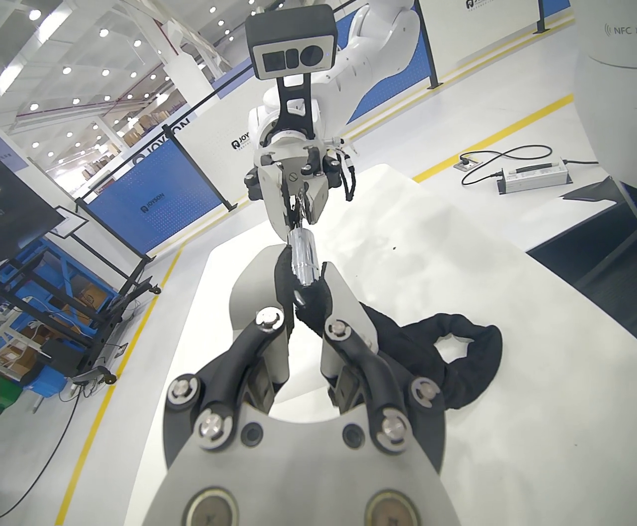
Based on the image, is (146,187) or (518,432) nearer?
(518,432)

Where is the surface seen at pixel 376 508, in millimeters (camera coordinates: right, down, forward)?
(15, 50, 46)

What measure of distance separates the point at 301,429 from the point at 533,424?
9.70 inches

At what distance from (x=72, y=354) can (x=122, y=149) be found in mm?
3856

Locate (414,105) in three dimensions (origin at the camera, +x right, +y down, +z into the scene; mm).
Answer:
(1183, -1740, 2475)

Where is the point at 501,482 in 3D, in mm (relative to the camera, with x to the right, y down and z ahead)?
(153, 168, 166)

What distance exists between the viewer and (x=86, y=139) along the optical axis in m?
3.917

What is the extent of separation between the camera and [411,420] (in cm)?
6.4

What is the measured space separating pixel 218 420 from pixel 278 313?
0.042 m

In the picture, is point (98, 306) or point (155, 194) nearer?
point (98, 306)

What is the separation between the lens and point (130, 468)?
1105mm

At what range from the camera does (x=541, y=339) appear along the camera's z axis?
8.71 inches

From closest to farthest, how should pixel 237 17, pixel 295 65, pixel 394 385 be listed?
1. pixel 394 385
2. pixel 295 65
3. pixel 237 17

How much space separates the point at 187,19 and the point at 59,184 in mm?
3706

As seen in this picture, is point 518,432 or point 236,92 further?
point 236,92

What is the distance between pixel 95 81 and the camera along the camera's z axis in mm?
3872

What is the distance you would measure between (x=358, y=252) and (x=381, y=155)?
1.999 meters

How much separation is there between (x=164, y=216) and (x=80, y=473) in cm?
280.9

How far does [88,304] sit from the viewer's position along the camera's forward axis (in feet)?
8.007

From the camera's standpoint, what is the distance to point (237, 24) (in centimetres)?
466.6

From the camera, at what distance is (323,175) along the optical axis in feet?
0.674

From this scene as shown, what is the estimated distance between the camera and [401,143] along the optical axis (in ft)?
6.689

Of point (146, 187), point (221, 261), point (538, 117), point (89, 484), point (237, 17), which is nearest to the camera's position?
point (221, 261)
